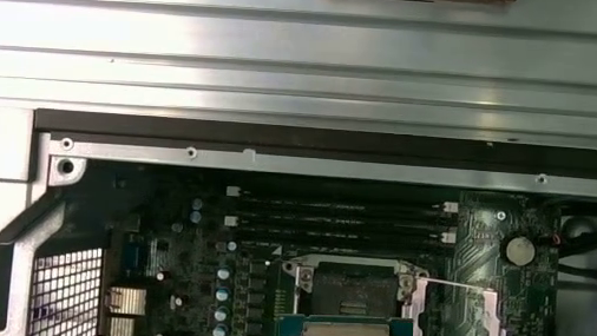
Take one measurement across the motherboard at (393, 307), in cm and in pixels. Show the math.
True span ≈ 30.5 cm
Edge pixels: (106, 291), (552, 317)
Span in the image = √((552 − 106)² + (317 − 291)²) = 447 px
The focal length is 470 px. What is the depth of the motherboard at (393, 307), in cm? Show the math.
Distance from the camera = focal length × true span / span in the image = 470 × 30.5 / 447 = 32.1 cm
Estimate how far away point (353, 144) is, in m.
0.182
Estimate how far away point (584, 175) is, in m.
0.182
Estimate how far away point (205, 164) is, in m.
0.184
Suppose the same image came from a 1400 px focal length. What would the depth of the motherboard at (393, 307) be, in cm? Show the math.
Distance from the camera = focal length × true span / span in the image = 1400 × 30.5 / 447 = 95.5 cm
